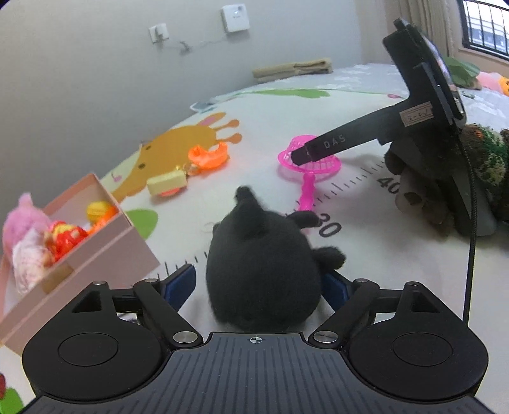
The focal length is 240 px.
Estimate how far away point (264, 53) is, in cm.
110.4
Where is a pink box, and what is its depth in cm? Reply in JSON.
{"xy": [95, 255], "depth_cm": 16.3}
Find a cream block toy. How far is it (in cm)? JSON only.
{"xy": [167, 183], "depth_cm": 29.9}
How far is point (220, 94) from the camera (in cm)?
112.6
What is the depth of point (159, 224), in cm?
27.1
